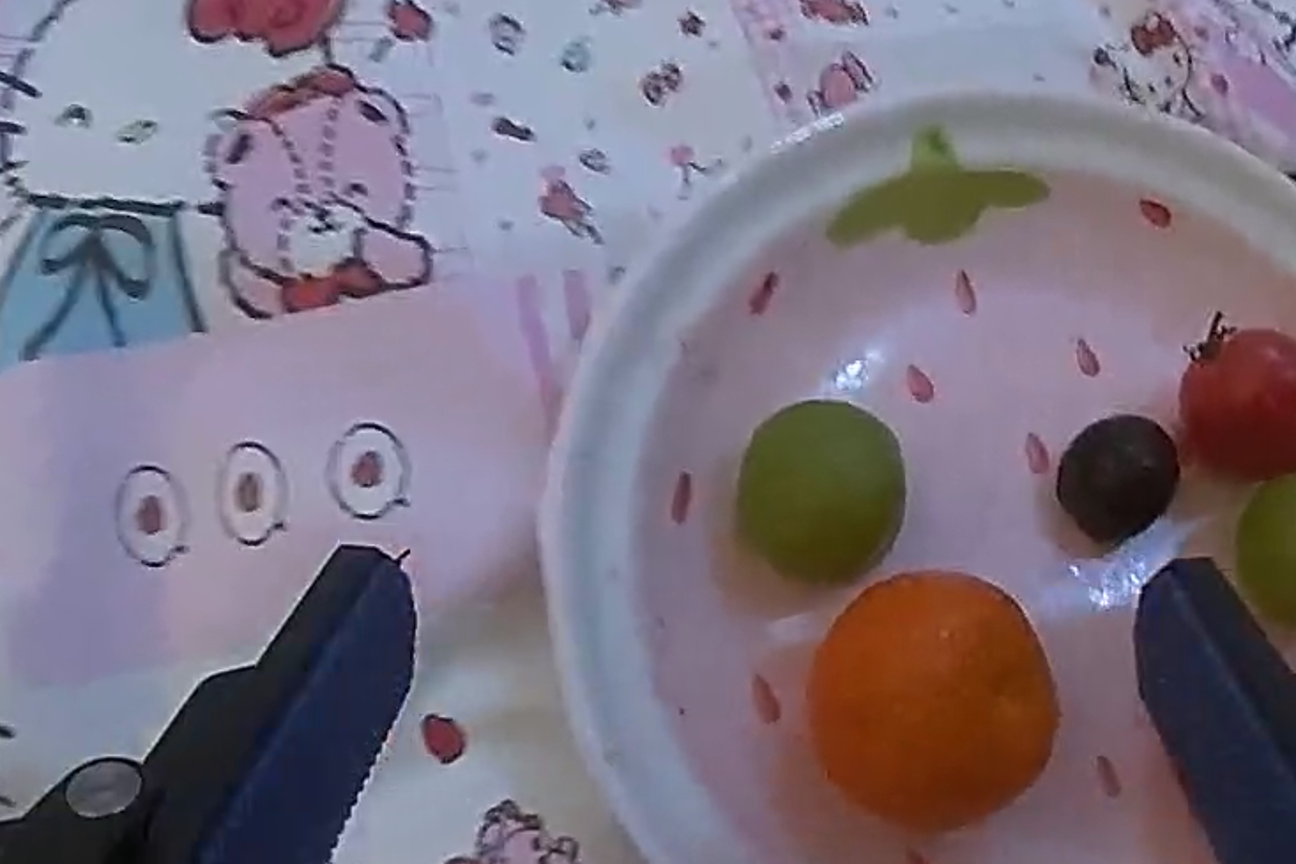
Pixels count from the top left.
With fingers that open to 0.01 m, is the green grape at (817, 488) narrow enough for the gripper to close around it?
no
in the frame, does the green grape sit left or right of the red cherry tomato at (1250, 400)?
left
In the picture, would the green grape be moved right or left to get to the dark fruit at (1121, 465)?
right
